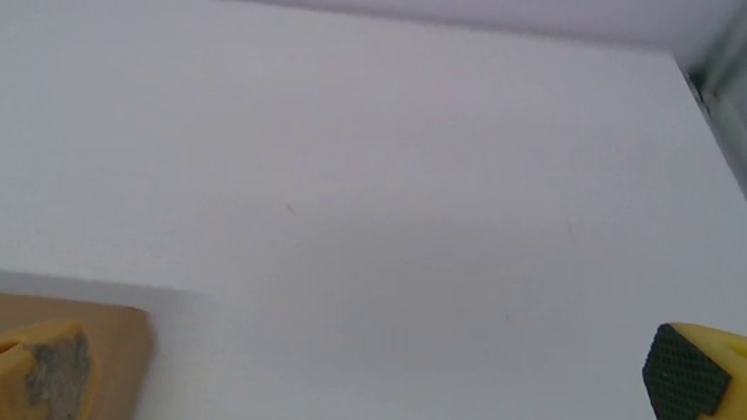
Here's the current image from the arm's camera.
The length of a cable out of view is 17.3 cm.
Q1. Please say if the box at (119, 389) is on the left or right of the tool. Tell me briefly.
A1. The answer is left.

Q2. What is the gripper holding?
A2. Nothing

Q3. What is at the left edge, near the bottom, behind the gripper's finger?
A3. It is a brown, box-like object.

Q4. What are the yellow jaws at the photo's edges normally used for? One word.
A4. Gripping

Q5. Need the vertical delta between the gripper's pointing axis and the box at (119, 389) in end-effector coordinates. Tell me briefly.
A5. Just 6.6 in down.

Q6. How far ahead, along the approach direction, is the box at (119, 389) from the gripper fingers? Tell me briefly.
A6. Close to 5.3 in.

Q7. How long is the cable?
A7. The cable is 17.3 cm long.

